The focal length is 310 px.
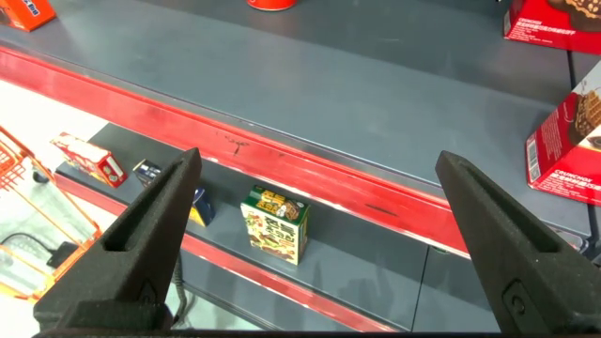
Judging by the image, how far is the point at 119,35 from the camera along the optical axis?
347mm

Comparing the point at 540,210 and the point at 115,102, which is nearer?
the point at 540,210

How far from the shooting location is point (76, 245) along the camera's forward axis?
1.229 m

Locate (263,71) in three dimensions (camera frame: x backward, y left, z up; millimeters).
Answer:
(-317, 36, 99)

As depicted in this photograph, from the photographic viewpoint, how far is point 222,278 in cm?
103.0

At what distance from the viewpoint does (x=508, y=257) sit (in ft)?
0.266

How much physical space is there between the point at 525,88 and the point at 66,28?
499mm

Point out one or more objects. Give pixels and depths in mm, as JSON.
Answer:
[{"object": "green box", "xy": [275, 222], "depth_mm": 518}]

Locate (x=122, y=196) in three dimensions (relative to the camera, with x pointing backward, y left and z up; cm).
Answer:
(-72.0, 41.1, -6.7)

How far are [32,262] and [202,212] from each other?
4.397 feet

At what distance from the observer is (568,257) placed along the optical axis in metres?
0.074

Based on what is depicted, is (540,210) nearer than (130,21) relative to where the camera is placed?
Yes

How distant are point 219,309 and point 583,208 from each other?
1.025 m

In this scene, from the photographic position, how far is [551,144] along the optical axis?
0.221 meters

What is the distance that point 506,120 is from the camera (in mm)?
277

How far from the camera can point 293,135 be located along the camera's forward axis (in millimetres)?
265

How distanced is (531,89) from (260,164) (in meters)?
0.275

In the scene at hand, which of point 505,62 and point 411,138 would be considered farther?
point 505,62
